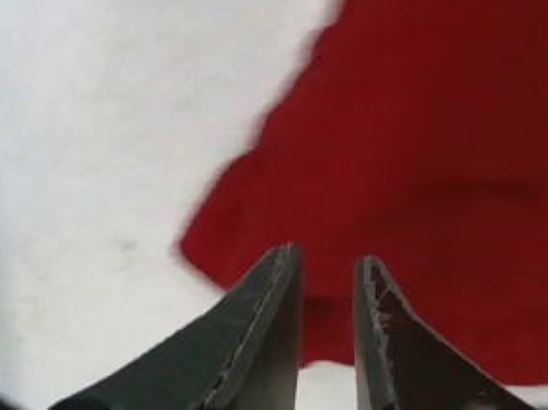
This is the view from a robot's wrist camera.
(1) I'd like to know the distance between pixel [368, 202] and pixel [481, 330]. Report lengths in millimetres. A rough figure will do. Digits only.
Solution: 68
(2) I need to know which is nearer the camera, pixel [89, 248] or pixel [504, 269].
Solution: pixel [504, 269]
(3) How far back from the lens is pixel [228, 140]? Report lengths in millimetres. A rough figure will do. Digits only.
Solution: 301
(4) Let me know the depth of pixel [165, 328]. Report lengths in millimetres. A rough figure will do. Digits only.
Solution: 329
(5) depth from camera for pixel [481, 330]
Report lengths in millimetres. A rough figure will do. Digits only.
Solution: 286
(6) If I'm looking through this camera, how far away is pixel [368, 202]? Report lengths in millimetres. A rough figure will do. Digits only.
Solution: 274
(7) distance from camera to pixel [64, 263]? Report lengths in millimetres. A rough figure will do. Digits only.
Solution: 335
